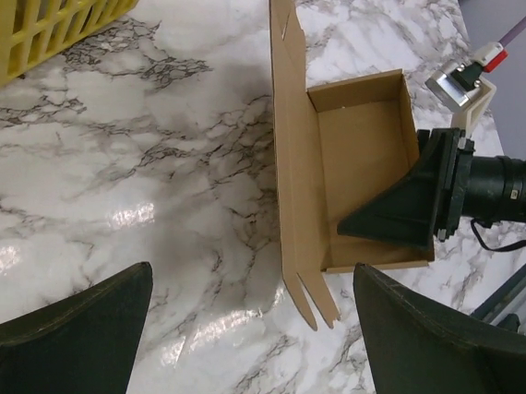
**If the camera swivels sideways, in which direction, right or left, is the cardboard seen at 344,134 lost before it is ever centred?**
left

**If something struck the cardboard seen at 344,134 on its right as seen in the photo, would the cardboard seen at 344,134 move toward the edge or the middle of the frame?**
the middle

